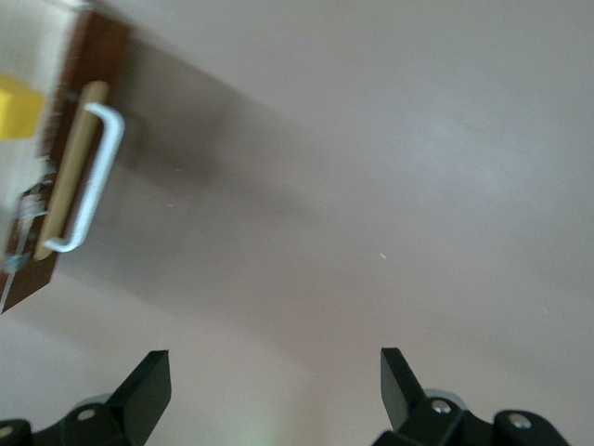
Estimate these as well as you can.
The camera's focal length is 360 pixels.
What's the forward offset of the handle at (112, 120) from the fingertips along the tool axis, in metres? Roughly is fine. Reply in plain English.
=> Along the gripper's pointing direction, the handle at (112, 120) lies ahead of the fingertips by 0.21 metres.
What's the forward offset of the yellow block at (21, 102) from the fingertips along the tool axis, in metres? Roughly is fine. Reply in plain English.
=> Along the gripper's pointing direction, the yellow block at (21, 102) lies ahead of the fingertips by 0.21 metres.
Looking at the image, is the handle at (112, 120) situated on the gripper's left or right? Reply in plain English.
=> Measured against the claw, the handle at (112, 120) lies left.
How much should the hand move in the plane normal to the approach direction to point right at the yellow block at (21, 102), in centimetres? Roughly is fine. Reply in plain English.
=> The alignment correction needed for the yellow block at (21, 102) in the end effector's frame is 26 centimetres left and 16 centimetres up.
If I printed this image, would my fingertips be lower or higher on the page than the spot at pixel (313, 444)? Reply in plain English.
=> In the image, the fingertips appear higher than the spot at pixel (313, 444).
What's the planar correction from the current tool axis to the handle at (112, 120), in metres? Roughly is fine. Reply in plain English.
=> To line the gripper up with the handle at (112, 120) in its own frame, it should move 0.17 metres left and 0.14 metres up.
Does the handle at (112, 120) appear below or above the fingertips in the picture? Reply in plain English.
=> In the picture, the handle at (112, 120) is above the fingertips.
